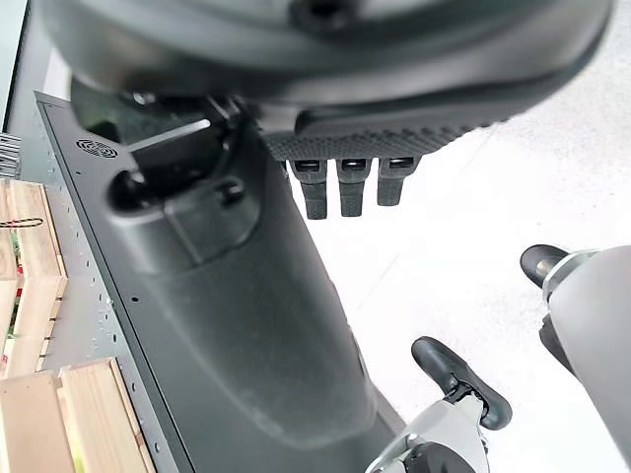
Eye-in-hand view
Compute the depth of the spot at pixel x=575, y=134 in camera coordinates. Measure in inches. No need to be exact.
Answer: It's 19in away.
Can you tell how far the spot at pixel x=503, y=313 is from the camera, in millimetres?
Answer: It's 532mm away.
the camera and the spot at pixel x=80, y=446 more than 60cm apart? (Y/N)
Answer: N
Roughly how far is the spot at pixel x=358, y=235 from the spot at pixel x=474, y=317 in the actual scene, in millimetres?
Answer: Just about 286mm.
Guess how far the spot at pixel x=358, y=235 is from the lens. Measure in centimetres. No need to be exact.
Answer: Roughly 68cm from the viewpoint.
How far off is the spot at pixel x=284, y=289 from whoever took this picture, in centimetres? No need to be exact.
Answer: The camera is 6cm from the spot at pixel x=284, y=289.
